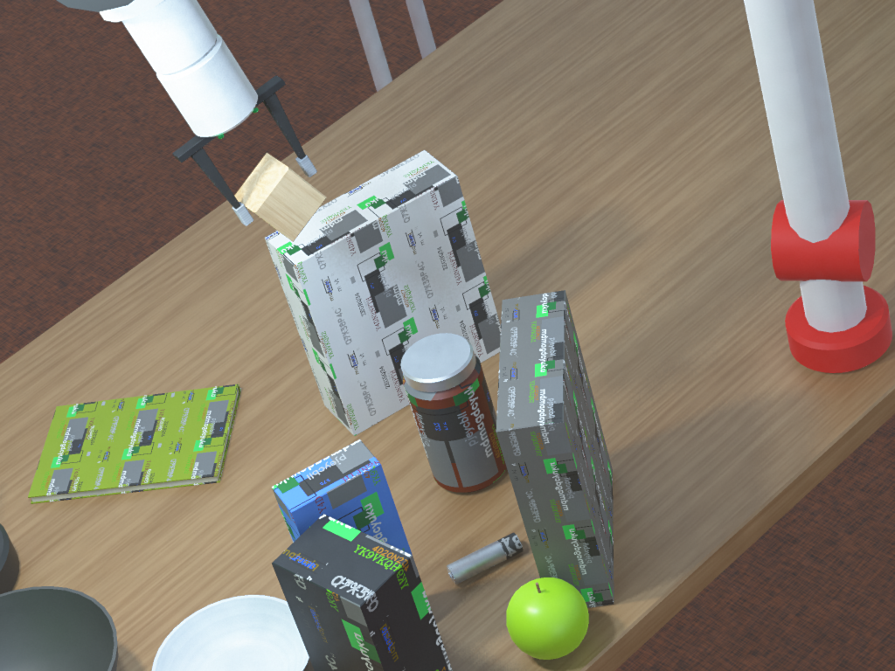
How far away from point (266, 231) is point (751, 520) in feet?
2.33

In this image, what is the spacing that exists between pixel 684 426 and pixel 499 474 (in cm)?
17.0

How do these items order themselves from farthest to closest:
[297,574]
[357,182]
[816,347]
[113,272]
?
[113,272] → [357,182] → [816,347] → [297,574]

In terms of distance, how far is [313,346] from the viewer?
216.8 cm

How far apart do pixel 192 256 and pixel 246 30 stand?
193.8 centimetres

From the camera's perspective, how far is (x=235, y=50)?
431.9cm

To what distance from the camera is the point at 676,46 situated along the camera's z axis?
8.451 ft

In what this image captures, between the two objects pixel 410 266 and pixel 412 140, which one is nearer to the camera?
pixel 410 266

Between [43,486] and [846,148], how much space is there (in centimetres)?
85.1

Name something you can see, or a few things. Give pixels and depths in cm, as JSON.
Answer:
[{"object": "battery", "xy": [484, 558], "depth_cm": 201.9}, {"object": "book", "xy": [136, 444], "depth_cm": 225.7}]

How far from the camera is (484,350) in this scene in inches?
88.12

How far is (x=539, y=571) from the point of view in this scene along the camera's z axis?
1.94 m

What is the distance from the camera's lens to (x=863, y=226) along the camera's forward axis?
2.04m

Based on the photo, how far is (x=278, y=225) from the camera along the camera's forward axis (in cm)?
189.5

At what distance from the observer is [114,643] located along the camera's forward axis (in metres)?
1.97

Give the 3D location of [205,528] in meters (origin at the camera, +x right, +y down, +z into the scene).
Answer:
(-0.219, 0.174, 2.157)

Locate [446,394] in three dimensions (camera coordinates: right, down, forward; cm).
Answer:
(-0.1, 5.0, 203.3)

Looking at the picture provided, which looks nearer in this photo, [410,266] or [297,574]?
[297,574]
